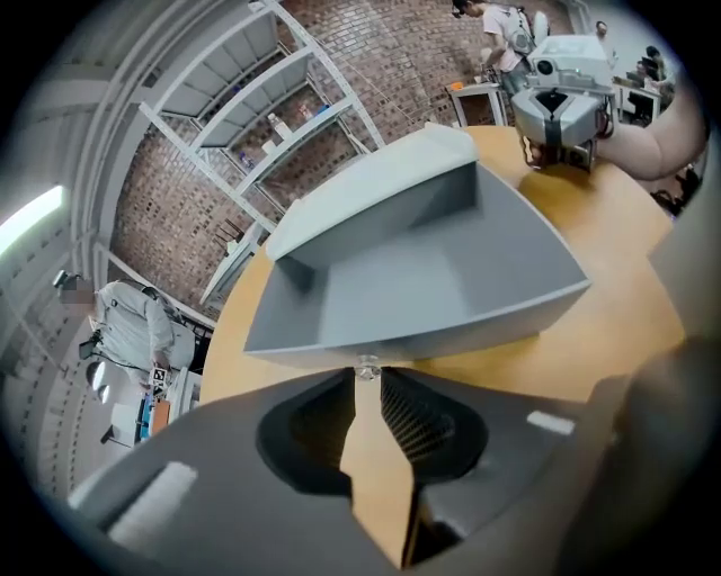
how far away is point column 281, row 306 from the camera in this shot
Answer in mm. Answer in JSON.
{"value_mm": 187}
For the log: distance between point column 346, row 213 and point column 478, row 371, in mm? Answer in JSON.
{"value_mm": 168}
From the camera, how far is point column 381, row 325, in mm? Answer in JSON.
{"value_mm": 156}
If you measured from the camera, how much farther would point column 363, row 303 be than point column 346, row 213, in mm? Answer in JSON.
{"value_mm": 32}
